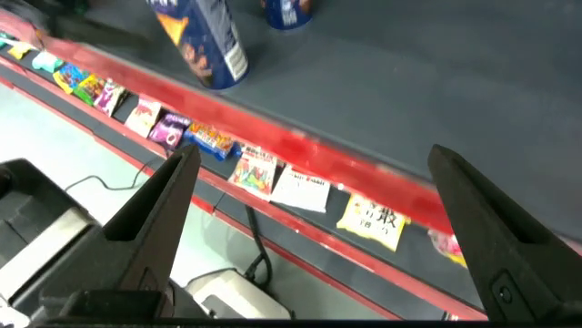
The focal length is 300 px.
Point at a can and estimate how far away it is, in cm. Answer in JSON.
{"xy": [196, 22], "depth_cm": 26.3}
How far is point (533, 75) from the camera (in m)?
0.283
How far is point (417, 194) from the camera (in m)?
0.258
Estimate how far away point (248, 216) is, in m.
1.127
